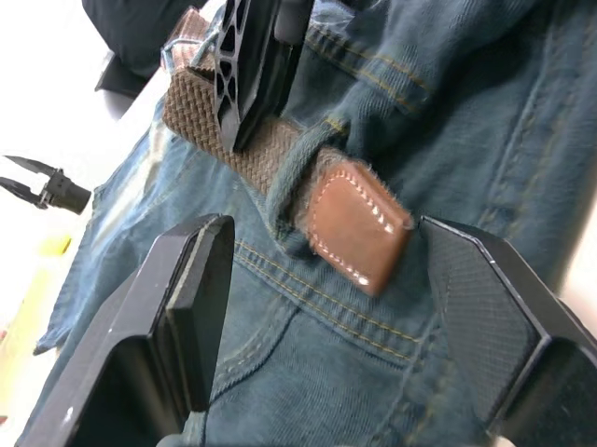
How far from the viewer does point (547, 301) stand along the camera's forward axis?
6.3 cm

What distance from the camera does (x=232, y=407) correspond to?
15.3 centimetres

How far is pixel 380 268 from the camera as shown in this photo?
108 mm

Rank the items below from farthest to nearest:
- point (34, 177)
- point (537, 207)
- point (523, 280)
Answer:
point (34, 177) > point (537, 207) > point (523, 280)

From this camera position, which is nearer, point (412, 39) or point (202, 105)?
point (412, 39)

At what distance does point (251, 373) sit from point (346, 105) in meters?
0.116

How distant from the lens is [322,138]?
13.7 cm

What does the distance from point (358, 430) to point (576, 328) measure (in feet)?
0.237

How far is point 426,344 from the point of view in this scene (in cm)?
10.2

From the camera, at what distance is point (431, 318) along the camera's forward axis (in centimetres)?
10.5

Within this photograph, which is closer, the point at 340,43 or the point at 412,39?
the point at 412,39

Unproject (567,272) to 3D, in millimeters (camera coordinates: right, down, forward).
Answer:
(63, 12, 83)

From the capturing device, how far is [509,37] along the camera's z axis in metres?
0.127

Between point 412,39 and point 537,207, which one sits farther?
point 412,39

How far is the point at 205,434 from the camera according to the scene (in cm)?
15.6

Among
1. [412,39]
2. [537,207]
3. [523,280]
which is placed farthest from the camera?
[412,39]

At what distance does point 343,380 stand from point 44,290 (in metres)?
0.542

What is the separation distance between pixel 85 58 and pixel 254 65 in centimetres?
99.7

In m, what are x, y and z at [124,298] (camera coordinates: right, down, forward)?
(-0.031, 0.014, 0.065)

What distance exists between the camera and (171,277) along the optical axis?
0.220ft

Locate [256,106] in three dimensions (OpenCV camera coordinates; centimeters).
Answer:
(-1.8, -5.1, 16.1)

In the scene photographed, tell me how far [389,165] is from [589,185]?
6.5 centimetres

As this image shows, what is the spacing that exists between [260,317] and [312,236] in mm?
54
